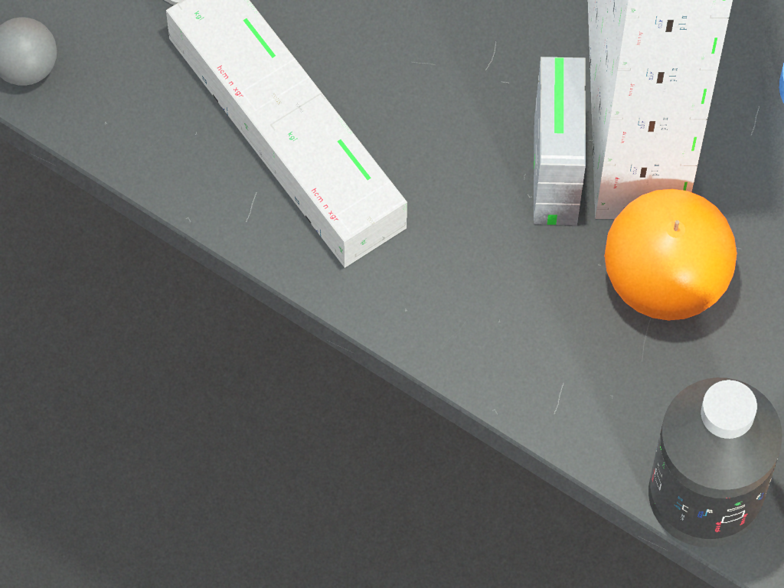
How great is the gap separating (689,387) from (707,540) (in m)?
0.11

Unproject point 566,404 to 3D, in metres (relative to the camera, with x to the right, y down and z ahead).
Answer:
(0.105, 0.067, 1.953)

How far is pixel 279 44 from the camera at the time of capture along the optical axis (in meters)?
2.00

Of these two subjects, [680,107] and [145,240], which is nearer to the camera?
[680,107]

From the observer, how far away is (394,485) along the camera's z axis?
2.61 m

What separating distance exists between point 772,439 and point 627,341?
0.546ft

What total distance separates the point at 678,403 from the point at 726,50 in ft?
1.01

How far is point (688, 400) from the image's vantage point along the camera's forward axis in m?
1.83

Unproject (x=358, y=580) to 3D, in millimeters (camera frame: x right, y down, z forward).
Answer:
(-27, 229, 2575)

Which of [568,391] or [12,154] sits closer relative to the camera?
[568,391]

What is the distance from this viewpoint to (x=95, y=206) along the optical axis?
2.71 metres

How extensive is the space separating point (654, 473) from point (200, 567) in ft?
2.50

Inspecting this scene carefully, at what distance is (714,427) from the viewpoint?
179.8 cm

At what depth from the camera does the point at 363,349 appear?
1968mm

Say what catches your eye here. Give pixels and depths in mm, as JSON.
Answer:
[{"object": "bottle", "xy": [714, 462], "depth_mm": 1818}]

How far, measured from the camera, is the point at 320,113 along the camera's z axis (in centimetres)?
198.6

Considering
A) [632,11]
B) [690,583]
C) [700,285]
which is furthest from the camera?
[690,583]

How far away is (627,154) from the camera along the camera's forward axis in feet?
6.29
